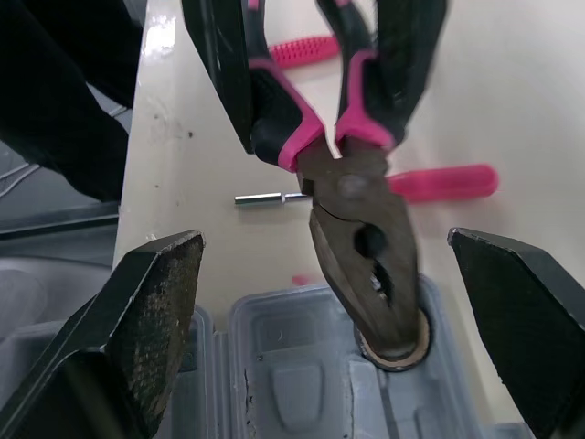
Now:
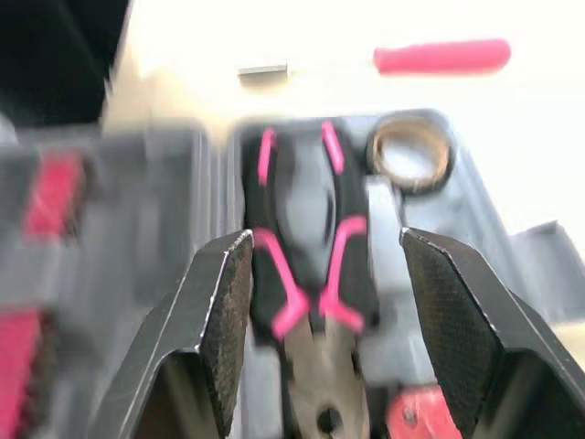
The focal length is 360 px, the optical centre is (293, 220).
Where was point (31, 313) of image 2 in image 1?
out of view
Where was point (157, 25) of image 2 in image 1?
[152, 137]
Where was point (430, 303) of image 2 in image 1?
on the gripper
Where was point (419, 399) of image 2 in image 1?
out of view
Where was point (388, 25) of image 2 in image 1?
hidden
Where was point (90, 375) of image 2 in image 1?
out of view
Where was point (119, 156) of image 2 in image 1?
hidden
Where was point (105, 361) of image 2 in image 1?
out of view
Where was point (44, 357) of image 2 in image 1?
out of view
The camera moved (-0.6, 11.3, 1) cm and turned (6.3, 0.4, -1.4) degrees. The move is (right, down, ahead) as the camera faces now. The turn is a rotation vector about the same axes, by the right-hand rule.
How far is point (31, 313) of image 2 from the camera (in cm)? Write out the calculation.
Match in image 1: out of view, so can't triangulate
Estimated depth ≈ 13.1 cm
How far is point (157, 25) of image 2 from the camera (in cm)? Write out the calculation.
Match in image 1: (152, 137)
Lens distortion: small
Corrected for the turn = (152, 137) rotated by (-6.3, -0.4, 1.4) degrees = (153, 174)
Disparity in y = 174 - 25 = 149 px
Pixels from centre = 174 - 220 = -46 px
Depth = (focal length × move down - pixels from centre × move ahead) / disparity = (360 × 11.3 - (-46) × 1) / 149 = (4068 - (-46)) / 149 = 4114 / 149 = 27.6 cm
